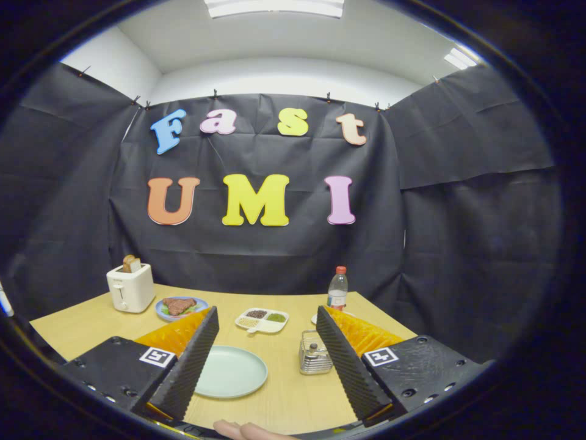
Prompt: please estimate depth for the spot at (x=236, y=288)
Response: Approximately 96.2 centimetres

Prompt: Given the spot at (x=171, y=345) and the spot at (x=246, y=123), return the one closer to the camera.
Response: The spot at (x=171, y=345)

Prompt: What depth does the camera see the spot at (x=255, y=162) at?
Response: Approximately 103.4 centimetres

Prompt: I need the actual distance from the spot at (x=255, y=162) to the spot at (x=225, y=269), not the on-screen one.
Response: Approximately 68.5 centimetres

